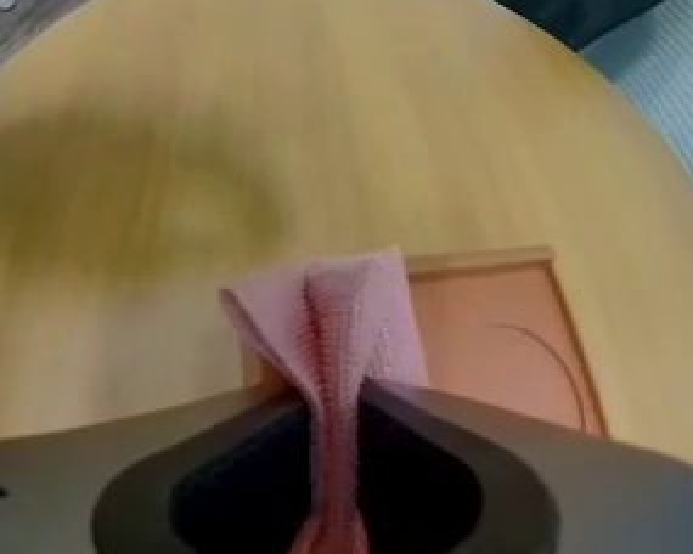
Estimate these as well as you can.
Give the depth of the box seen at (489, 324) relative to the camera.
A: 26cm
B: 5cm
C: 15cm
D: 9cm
C
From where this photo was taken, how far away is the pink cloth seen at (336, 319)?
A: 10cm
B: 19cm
A
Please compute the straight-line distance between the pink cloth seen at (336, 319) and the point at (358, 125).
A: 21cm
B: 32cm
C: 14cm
A
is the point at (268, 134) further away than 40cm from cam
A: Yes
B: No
B
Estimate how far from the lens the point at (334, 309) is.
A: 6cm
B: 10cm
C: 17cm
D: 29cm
B
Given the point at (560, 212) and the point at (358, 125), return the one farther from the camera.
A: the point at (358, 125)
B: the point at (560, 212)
B
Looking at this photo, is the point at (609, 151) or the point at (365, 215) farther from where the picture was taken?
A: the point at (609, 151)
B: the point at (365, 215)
A
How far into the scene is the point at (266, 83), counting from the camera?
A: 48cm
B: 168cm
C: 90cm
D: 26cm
D
